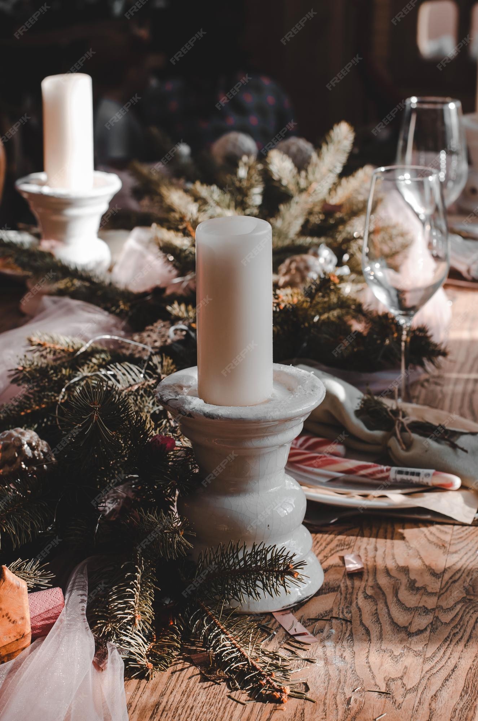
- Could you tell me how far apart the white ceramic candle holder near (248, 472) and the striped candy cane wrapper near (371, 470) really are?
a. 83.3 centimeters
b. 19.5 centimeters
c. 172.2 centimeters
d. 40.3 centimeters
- b. 19.5 centimeters
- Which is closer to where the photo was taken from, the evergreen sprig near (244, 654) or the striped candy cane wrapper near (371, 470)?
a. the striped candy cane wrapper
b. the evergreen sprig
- b. the evergreen sprig
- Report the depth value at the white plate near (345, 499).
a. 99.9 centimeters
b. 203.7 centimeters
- a. 99.9 centimeters
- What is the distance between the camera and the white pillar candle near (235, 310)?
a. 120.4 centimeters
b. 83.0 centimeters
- b. 83.0 centimeters
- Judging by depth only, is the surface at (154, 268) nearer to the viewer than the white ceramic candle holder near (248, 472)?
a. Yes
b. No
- b. No
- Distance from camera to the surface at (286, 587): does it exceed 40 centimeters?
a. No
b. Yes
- b. Yes
